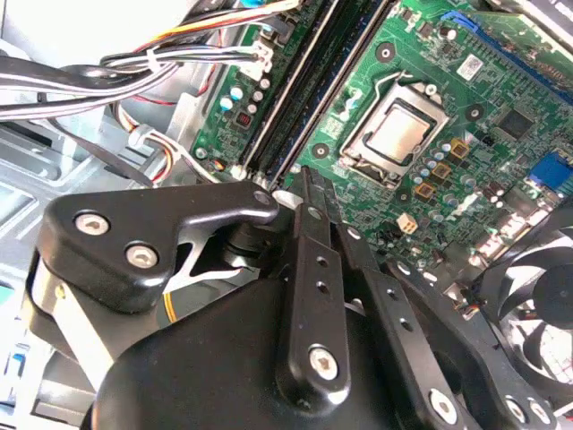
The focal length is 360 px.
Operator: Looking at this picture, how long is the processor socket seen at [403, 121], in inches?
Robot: roughly 2.6 in
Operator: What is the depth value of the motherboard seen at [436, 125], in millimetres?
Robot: roughly 216 mm
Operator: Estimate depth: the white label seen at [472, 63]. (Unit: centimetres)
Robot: roughly 20.0 cm
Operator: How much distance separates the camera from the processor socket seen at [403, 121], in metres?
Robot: roughly 0.214 m
